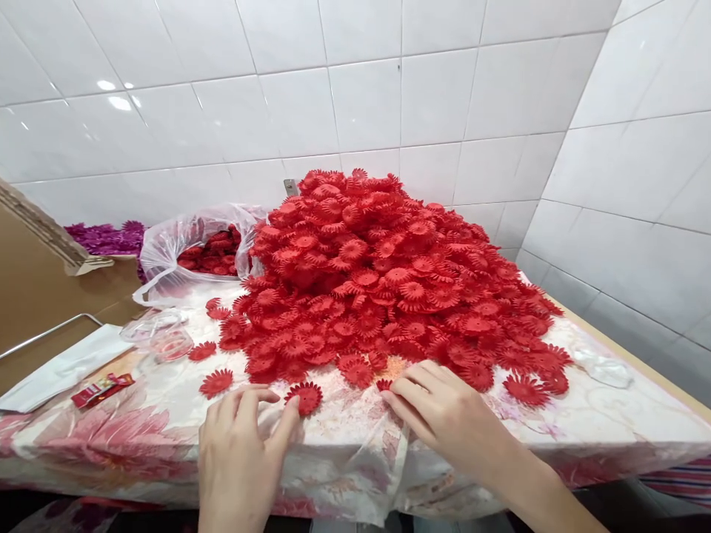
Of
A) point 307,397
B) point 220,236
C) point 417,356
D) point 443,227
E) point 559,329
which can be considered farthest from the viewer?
point 220,236

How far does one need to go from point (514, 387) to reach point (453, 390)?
11.8cm

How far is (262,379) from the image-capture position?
0.293 meters

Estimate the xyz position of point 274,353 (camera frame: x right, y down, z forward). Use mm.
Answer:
(-106, 152, 305)

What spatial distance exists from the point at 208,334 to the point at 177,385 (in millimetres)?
110

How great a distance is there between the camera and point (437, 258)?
14.73 inches

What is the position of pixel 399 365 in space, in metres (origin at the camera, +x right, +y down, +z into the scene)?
(0.057, 0.168, 0.302)

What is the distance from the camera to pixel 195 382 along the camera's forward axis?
301mm

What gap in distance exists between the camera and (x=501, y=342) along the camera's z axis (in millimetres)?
304

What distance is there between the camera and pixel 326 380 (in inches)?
11.47

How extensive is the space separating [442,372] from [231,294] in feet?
1.527

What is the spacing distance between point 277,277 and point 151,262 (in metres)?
0.261

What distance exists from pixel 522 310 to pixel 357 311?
0.247 m

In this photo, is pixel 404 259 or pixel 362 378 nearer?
pixel 362 378

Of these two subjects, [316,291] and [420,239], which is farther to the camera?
[316,291]

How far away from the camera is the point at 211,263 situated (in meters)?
0.570

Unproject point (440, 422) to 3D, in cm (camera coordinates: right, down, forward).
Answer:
(6.4, 15.6, 17.8)

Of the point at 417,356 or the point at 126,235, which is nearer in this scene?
the point at 417,356

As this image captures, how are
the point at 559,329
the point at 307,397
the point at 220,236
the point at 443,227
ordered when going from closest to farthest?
the point at 307,397 → the point at 559,329 → the point at 443,227 → the point at 220,236

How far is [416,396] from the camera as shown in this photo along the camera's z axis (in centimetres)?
19.9

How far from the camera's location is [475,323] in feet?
1.001

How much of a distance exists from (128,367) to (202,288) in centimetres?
23.9

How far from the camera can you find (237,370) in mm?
314
